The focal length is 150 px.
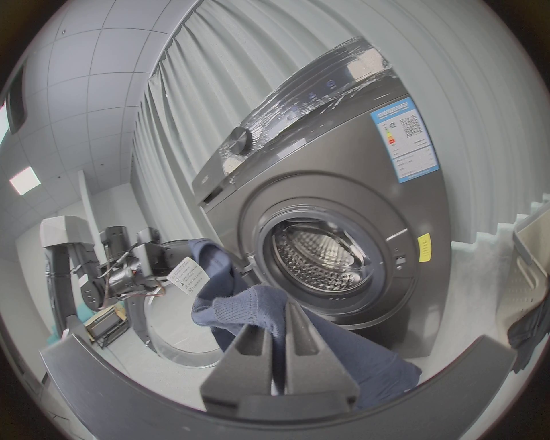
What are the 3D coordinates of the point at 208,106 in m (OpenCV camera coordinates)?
(-0.488, -0.816, 0.865)

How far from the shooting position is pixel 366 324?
12.51 inches

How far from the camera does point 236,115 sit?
31.52 inches

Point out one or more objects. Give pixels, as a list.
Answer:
- shirt (279,321)
- dark garment (530,334)

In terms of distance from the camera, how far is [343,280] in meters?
0.581

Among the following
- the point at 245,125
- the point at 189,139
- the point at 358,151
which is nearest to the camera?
the point at 358,151

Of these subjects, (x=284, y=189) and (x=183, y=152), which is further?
(x=183, y=152)

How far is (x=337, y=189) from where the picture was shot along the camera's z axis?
25.0 centimetres

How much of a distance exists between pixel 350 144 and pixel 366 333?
1.609 feet

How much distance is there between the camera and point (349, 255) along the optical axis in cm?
60.7

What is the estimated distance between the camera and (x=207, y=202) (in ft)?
1.532

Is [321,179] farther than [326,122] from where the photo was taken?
Yes

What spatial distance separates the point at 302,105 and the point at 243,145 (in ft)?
0.455

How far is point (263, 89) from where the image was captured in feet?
2.304

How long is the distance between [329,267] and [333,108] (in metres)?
0.621

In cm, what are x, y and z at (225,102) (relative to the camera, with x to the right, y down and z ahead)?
(-33.0, -76.2, 79.5)

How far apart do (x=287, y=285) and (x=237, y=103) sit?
1.050 metres

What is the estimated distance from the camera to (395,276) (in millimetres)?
240
